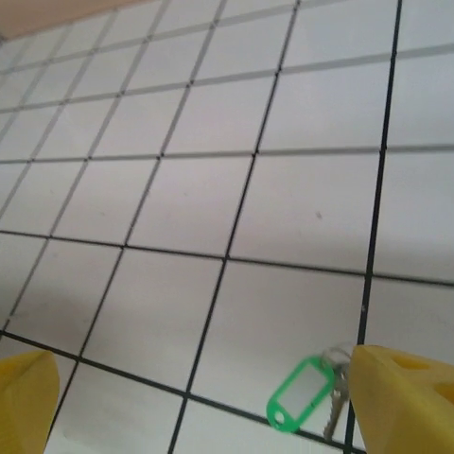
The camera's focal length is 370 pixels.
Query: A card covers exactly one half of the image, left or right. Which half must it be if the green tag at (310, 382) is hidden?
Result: Right
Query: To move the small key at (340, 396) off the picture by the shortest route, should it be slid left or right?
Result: Right
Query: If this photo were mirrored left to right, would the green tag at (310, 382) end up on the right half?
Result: No
